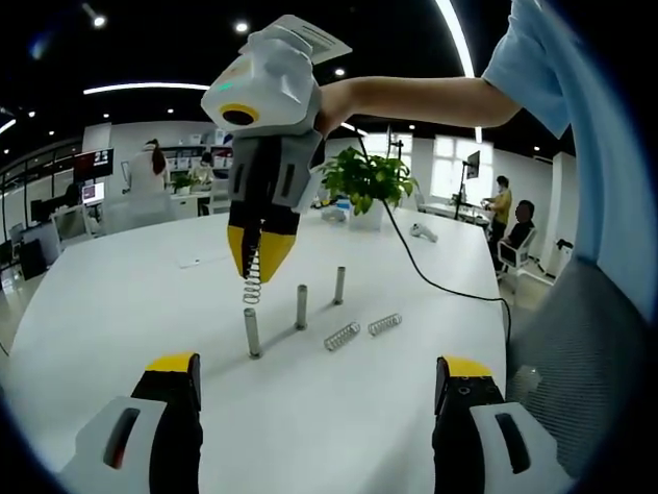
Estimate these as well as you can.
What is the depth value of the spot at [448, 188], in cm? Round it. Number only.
471
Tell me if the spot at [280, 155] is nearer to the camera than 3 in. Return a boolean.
False
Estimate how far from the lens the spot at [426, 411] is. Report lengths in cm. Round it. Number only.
15
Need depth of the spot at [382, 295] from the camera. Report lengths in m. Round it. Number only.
0.36
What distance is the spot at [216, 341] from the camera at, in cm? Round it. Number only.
22
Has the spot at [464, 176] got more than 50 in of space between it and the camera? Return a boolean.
True
